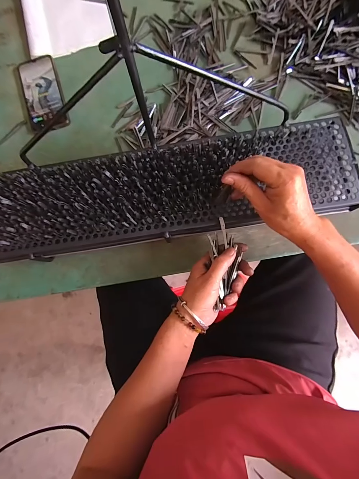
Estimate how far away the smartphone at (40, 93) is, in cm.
47.0
